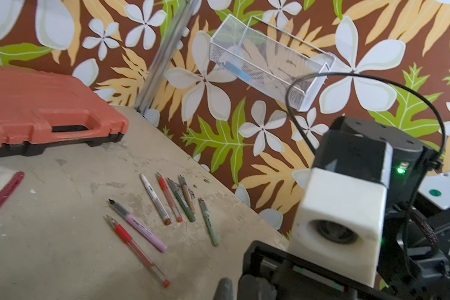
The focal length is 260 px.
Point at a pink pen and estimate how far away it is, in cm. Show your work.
Location: (119, 208)
Endpoints: (109, 199), (165, 250)
Size in pixels = sqrt((165 - 109)^2 + (250 - 199)^2) = 76 px
Physical size: about 12.1 cm
Depth = focal length * physical size / size in pixels = 260 * 12.1 / 76 = 41.4 cm
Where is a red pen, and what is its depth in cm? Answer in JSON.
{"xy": [162, 183], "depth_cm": 54.6}
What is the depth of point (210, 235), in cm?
50.6
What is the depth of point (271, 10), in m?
0.699
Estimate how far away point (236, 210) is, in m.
0.643
